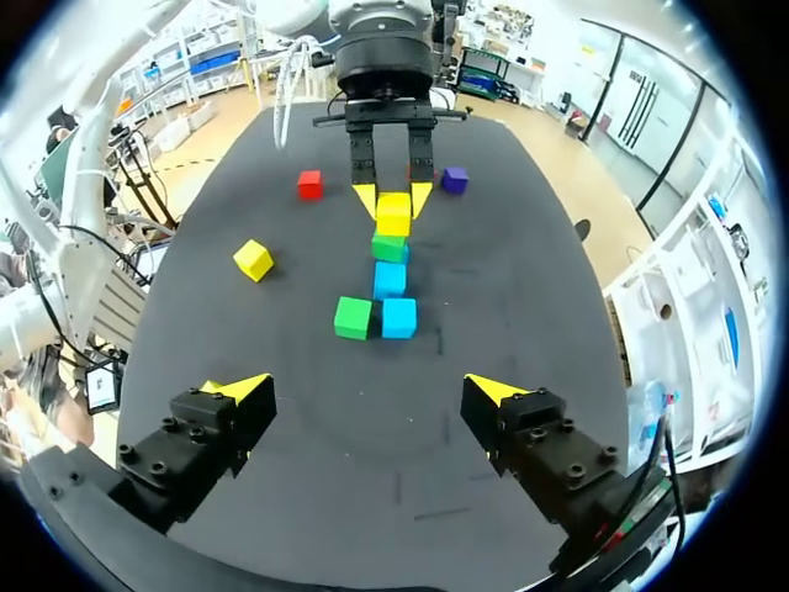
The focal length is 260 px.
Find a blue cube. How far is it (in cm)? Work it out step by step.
Position in the image: (398, 308)
Endpoints: (400, 299), (400, 338)
Apparent span = 338 - 299 = 39 px
Actual span ≈ 3.8 cm
Distance = focal length × actual span / apparent span = 260 × 3.8 / 39 = 25.3 cm
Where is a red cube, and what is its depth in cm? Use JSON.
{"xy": [311, 185], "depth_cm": 33.1}
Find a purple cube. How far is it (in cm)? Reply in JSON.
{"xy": [456, 178], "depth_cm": 35.4}
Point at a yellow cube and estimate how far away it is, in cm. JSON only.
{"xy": [253, 259], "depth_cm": 25.8}
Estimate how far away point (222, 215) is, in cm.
33.2
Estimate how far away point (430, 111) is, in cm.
18.1
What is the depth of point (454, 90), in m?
2.640
